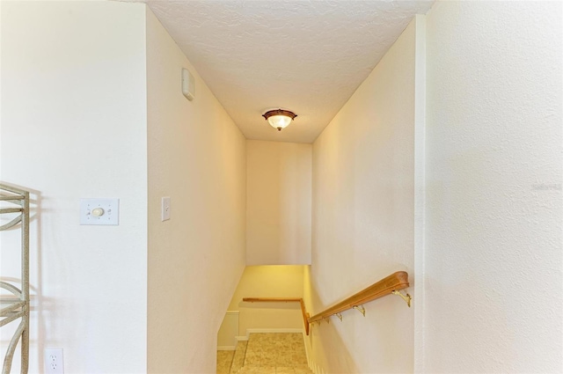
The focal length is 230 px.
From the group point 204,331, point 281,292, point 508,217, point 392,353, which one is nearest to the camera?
point 508,217

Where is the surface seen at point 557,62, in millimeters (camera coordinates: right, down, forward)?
(603, -273, 505)

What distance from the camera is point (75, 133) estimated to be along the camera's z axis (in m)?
0.91

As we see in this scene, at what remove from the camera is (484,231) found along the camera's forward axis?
675 millimetres

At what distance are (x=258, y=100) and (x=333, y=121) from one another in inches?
31.7

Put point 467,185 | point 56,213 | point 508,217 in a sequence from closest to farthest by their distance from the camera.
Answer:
point 508,217, point 467,185, point 56,213

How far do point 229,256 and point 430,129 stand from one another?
209cm

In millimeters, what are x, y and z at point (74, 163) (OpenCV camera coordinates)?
(-818, -94, 913)

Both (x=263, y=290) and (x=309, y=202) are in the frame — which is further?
(x=263, y=290)

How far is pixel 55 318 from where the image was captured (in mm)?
914

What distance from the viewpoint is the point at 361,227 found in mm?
1533

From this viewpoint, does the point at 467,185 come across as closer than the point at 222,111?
Yes

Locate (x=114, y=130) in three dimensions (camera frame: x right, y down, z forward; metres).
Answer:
(-0.66, -0.22, 0.92)

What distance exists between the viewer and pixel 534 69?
55 cm

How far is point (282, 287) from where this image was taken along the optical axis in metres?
4.73

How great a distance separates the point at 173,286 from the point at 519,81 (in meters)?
1.47

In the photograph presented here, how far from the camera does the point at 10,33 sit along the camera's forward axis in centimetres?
90

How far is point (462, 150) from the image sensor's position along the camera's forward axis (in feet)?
2.47

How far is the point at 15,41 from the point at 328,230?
2.47 meters

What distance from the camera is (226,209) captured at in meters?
2.27

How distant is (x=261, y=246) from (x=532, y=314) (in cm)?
319

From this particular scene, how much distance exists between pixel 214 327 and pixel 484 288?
1.79m

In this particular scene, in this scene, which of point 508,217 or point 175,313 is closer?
point 508,217
